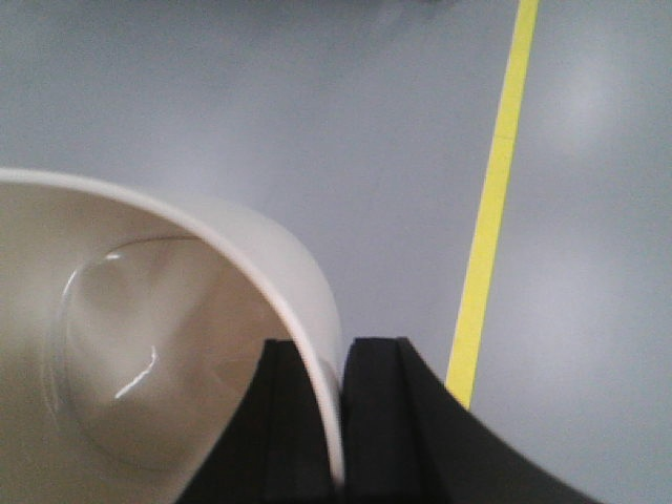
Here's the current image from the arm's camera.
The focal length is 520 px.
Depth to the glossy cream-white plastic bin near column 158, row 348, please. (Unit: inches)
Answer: 7.3 inches
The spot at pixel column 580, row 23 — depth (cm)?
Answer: 167.2 centimetres
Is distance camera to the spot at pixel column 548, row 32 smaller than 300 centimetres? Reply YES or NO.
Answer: YES
